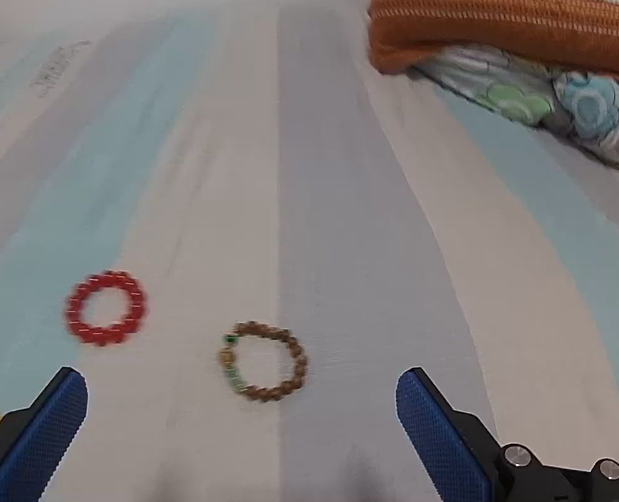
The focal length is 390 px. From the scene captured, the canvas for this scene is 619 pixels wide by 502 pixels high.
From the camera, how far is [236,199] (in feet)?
1.265

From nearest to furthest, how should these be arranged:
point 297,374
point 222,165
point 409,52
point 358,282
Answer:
point 297,374 < point 358,282 < point 222,165 < point 409,52

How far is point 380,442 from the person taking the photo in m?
0.219

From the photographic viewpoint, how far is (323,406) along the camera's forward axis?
0.769 feet

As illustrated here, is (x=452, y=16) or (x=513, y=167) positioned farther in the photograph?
(x=452, y=16)

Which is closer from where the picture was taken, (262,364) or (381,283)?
(262,364)

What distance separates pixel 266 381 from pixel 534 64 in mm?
671

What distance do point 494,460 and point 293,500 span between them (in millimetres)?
162

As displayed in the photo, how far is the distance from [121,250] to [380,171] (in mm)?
293

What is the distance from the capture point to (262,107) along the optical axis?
1.778 ft

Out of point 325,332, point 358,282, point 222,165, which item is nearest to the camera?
point 325,332

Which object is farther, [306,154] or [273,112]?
[273,112]

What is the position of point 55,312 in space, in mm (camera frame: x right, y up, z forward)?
(-209, -50, 267)

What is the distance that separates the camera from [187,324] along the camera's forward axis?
27.2cm

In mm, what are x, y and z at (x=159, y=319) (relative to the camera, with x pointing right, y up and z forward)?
(-112, -52, 272)

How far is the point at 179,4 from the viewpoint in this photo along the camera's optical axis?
0.856 metres

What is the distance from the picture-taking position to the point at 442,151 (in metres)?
0.487

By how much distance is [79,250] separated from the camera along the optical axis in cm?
32.1

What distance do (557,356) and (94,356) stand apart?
36.8 cm

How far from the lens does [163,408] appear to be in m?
0.222

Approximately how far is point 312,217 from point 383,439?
0.216 m

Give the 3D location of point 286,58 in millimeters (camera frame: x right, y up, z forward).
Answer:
(-33, 372, 680)

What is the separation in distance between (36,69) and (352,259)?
2.932ft
